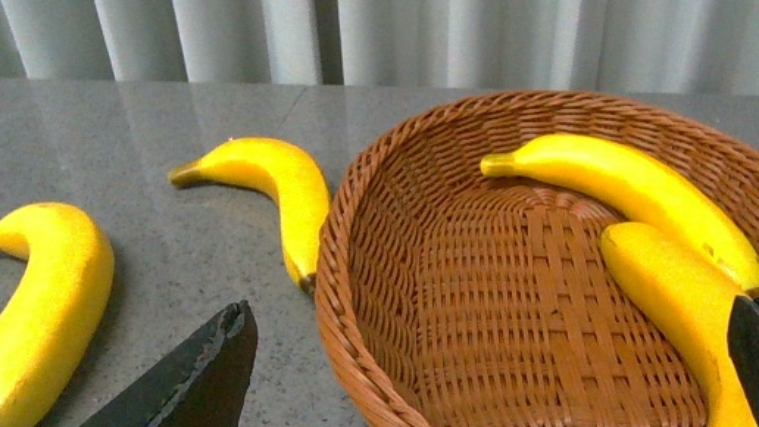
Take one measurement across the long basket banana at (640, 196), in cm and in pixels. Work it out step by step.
True span ~ 15.6 cm
Endpoints: (524, 146), (750, 245)
Apparent span = sqrt((750 - 524)**2 + (245 - 146)**2) = 247 px
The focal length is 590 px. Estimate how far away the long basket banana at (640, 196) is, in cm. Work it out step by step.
Distance from the camera = focal length * true span / apparent span = 590 * 15.6 / 247 = 37.3 cm
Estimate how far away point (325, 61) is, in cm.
64.9
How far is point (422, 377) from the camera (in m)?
0.276
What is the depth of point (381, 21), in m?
0.632
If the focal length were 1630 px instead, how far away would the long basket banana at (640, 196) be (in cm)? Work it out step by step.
Distance from the camera = focal length * true span / apparent span = 1630 * 15.6 / 247 = 102.9 cm
